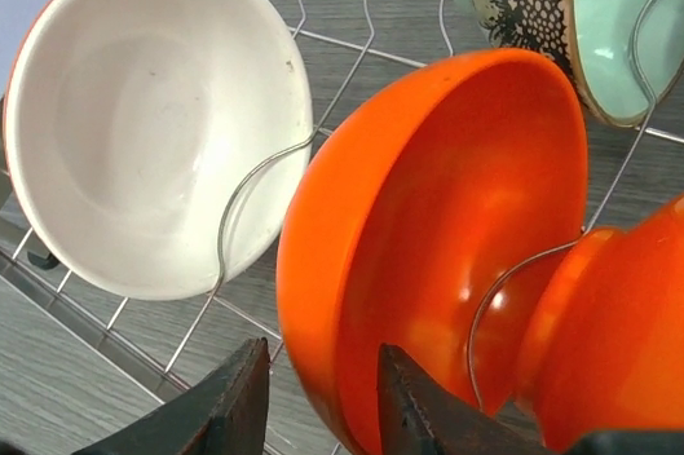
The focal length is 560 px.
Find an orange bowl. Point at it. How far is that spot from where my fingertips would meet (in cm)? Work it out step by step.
Where the fingertips would meet: pixel (319, 358), depth ≈ 14.9 cm
Orange bowl: pixel (441, 191), depth ≈ 16.5 cm
Forward = object depth - fingertip depth = 16.5 - 14.9 = 1.6 cm
Right of the fingertips ≈ 3.6 cm
Down from the fingertips ≈ -4.7 cm
Total distance = √(forward² + right² + down²) = √(1.6² + 3.6² + (-4.7)²) = 6.1 cm
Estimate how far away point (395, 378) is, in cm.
11.3
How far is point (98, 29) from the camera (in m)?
0.174
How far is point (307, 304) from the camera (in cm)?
12.5
